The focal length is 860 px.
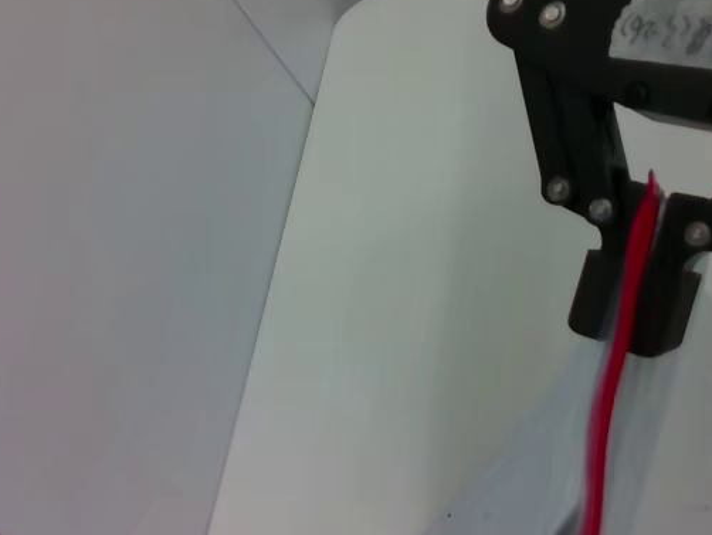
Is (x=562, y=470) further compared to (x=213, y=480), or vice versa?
(x=213, y=480)

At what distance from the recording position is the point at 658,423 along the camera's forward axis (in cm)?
37.2

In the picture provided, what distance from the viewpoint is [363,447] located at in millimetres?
448

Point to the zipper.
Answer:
(603, 451)

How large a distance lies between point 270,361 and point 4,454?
18.4cm

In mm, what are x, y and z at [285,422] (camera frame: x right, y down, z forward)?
(-40, 87, 488)

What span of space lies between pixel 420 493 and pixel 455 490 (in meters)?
0.019

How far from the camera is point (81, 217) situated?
43.6cm

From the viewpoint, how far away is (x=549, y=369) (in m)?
0.415

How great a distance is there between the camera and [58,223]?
0.422 metres

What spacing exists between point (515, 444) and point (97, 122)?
0.270 m

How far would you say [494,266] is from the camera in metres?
0.472

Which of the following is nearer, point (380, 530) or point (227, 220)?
point (380, 530)

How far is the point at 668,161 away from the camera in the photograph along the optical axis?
1.478 feet

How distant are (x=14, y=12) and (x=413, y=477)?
0.986 feet

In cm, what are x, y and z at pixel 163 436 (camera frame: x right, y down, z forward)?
(-10.1, 8.9, 45.6)

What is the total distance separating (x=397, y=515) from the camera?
0.414 meters

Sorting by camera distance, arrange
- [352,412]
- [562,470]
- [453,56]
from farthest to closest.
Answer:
[453,56] → [352,412] → [562,470]
